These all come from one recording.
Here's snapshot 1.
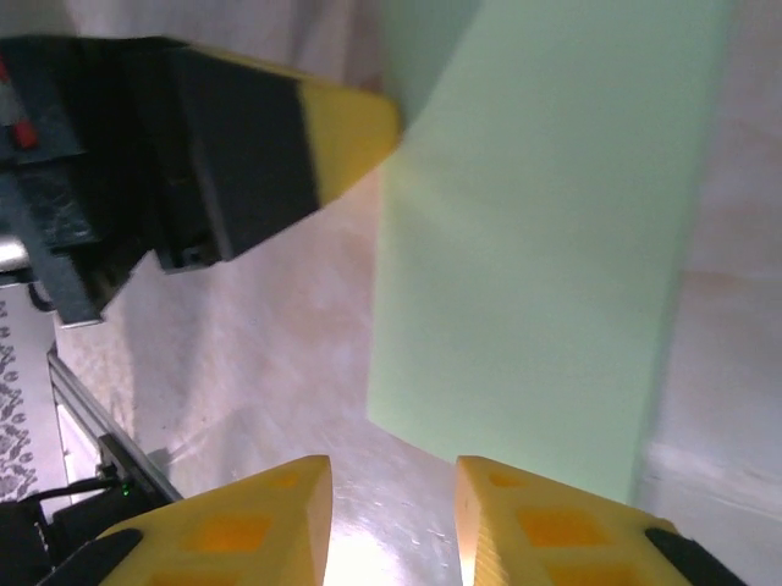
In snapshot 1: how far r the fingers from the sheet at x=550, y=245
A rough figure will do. About 77 mm
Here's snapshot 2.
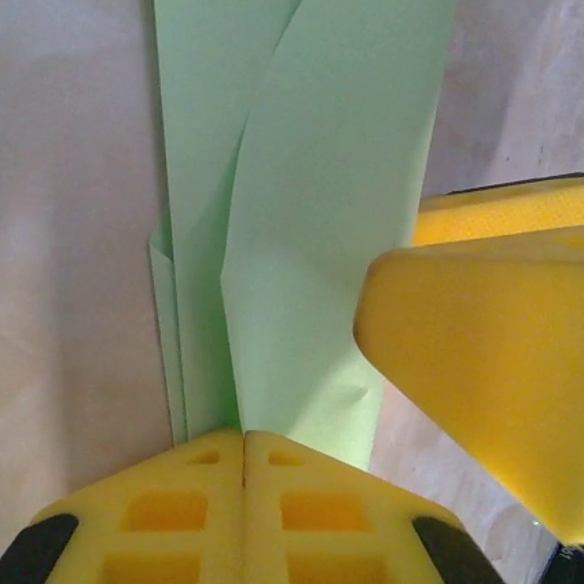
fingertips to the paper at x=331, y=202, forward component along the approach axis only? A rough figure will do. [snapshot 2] About 25 mm
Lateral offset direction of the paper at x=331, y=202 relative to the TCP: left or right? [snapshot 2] Right
